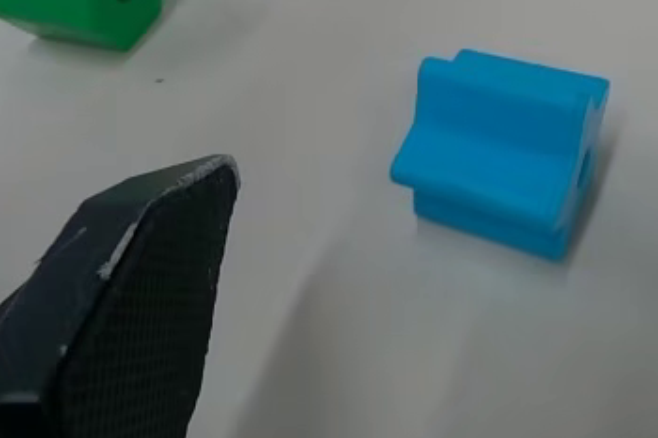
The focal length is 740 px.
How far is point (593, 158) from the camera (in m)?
0.137
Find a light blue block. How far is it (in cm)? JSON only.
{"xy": [501, 151], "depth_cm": 12.5}
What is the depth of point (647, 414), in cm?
10.9
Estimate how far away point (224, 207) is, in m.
0.099
